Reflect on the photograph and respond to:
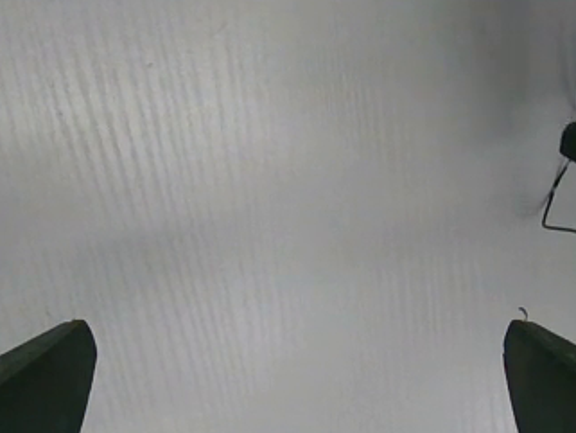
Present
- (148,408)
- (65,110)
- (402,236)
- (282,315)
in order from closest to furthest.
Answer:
(65,110) → (148,408) → (282,315) → (402,236)

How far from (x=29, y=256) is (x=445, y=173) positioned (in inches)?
6.51

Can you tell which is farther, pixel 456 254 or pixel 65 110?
pixel 456 254

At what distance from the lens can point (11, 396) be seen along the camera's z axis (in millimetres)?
107

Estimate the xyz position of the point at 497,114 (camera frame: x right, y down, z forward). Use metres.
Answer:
(0.087, -0.043, 0.298)

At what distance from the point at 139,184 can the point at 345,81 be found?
0.284 ft

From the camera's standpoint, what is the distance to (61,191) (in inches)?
8.60

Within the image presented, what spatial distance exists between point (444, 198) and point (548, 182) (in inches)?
2.39

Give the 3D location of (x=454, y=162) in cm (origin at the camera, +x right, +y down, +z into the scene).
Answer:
(6.7, -2.2, 29.0)

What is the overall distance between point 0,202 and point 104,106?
4.3cm

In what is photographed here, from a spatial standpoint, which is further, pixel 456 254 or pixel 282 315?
pixel 456 254

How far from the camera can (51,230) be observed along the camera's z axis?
0.22 metres

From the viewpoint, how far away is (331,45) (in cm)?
25.7

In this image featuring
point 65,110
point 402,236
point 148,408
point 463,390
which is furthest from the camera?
point 463,390

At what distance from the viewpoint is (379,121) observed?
0.27 metres

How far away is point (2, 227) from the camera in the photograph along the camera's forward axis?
0.694 feet

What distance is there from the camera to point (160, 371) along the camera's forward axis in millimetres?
241

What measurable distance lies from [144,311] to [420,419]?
138 millimetres

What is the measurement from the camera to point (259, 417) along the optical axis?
0.26m

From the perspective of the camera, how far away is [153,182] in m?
0.23

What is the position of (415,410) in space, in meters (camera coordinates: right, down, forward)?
(0.054, 0.085, 0.299)

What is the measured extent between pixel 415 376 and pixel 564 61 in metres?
0.15

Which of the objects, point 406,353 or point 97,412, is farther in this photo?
point 406,353
